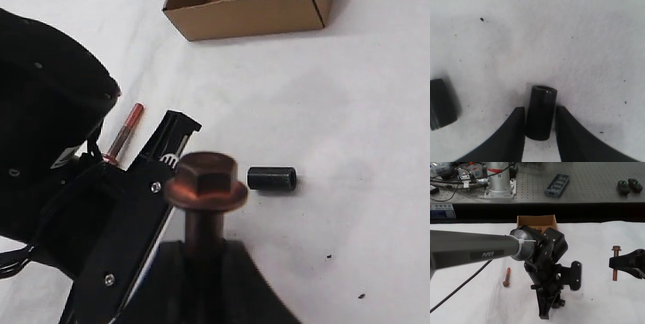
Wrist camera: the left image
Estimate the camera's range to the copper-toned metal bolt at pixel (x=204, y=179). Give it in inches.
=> The depth is 4 in.
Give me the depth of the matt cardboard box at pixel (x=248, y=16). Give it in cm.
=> Its depth is about 38 cm.
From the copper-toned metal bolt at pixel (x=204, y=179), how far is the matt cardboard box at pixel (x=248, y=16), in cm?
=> Around 32 cm, point to point.
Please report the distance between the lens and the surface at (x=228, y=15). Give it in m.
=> The camera is 0.38 m from the surface at (x=228, y=15).
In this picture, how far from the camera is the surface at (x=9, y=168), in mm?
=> Estimated at 199 mm.
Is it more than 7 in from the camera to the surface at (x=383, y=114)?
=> Yes
